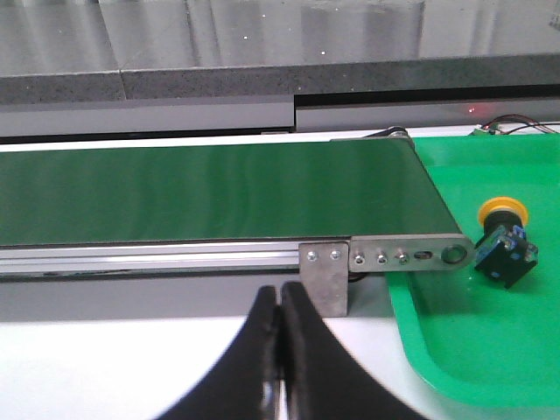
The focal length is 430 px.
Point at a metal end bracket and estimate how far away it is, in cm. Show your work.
Location: (328, 276)
Edge pixels: (301, 279), (347, 279)
Apparent size = 347 - 301 = 46 px
Actual size ≈ 3.2 cm
Depth = focal length × actual size / apparent size = 430 × 3.2 / 46 = 29.9 cm
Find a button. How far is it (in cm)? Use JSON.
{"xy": [500, 239], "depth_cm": 32.0}
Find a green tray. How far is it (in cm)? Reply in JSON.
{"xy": [464, 351], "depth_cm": 28.8}
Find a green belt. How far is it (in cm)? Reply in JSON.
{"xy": [211, 201], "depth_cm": 33.3}
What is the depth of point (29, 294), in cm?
35.6
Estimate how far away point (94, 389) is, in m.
0.279
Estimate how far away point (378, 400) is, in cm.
6.5
